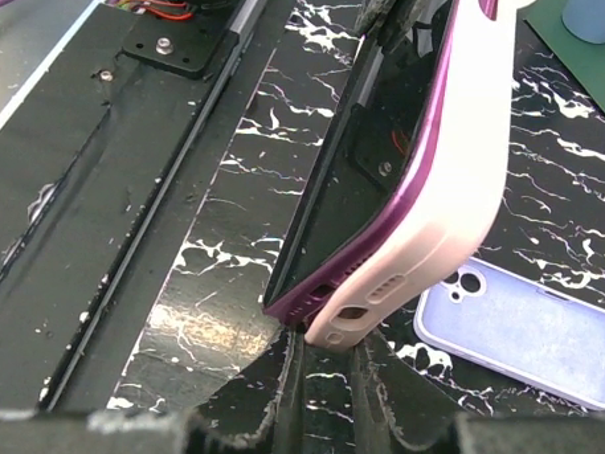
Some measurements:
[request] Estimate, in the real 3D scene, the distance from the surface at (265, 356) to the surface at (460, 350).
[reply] 26.4 centimeters
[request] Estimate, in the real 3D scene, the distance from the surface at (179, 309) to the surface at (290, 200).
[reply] 11.7 centimeters
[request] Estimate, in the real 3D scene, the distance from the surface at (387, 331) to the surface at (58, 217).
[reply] 23.7 centimeters
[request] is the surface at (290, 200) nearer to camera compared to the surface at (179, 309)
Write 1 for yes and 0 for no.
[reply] 0
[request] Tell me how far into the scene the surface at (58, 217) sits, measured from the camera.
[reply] 36.3 centimeters
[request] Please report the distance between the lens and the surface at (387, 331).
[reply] 35.1 centimeters
